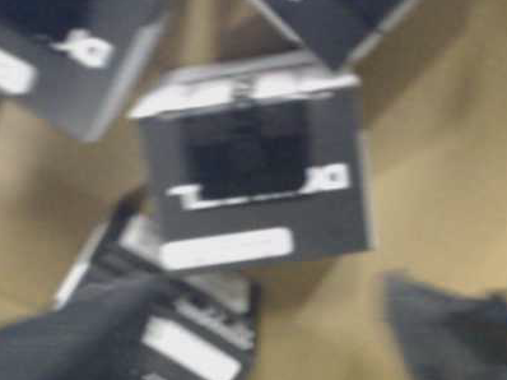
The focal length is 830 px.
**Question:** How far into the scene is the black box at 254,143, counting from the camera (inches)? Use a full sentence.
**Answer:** In this image, the depth of the black box at 254,143 is roughly 8.5 in.

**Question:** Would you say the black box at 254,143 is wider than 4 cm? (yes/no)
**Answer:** yes

